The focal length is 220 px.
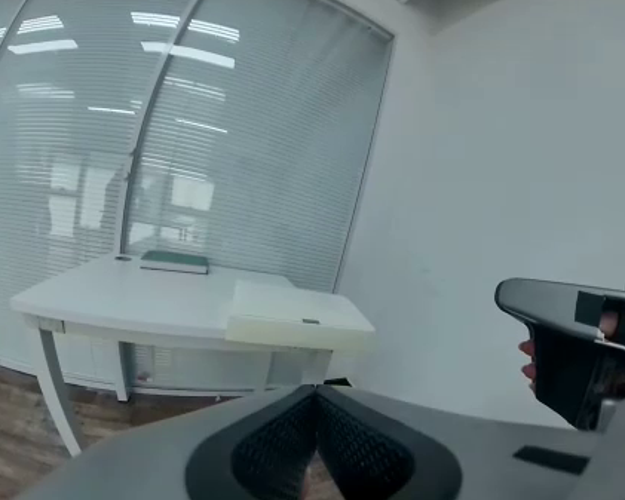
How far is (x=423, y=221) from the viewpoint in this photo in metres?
1.063

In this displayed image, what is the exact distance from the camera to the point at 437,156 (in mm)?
1013

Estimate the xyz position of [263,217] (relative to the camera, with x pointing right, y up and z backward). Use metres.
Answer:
(-0.232, 0.157, -1.059)

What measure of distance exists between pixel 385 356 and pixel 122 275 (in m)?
1.297

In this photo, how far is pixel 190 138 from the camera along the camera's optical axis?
88.7 centimetres

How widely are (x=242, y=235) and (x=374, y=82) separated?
1.148 metres

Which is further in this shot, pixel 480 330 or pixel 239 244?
pixel 239 244

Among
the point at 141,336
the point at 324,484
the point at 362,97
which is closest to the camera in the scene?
the point at 141,336

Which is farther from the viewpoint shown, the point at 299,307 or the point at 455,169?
the point at 455,169

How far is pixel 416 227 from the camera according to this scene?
110.0 centimetres

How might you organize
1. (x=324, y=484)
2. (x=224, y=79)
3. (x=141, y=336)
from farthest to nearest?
(x=224, y=79) → (x=324, y=484) → (x=141, y=336)

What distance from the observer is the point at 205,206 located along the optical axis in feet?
3.141

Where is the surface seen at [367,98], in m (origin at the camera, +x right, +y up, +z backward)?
(0.303, 0.866, -1.151)

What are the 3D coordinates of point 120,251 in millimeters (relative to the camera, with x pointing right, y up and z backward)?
(-847, 15, -828)

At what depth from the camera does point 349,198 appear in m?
1.206

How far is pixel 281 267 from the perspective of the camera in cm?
112.6

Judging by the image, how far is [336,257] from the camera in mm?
1231

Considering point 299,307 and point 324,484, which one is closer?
point 299,307

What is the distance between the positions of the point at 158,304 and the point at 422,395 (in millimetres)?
1193

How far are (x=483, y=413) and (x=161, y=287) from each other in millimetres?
1301

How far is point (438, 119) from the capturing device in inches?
39.69

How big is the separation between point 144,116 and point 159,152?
0.571 feet

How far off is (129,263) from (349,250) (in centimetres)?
103.8
